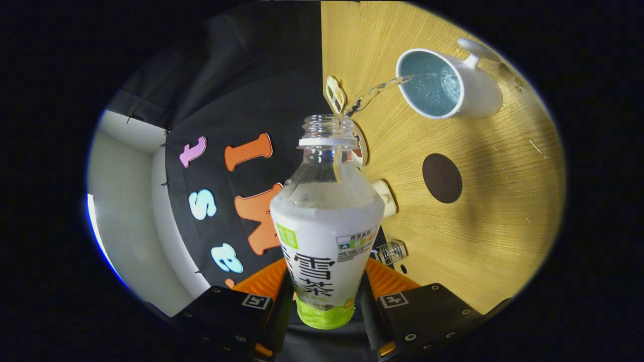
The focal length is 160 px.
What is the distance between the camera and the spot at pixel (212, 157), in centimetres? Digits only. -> 86.6
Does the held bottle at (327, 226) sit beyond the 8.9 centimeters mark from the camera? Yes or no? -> no
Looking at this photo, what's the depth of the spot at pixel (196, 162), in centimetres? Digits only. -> 87.6
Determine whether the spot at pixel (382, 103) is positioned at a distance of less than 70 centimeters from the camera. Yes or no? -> yes
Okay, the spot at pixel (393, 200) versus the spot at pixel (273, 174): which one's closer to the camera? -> spot at pixel (393, 200)
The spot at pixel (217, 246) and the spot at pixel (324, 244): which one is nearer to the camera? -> spot at pixel (324, 244)
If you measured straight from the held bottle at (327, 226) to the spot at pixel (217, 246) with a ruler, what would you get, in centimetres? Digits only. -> 111.0
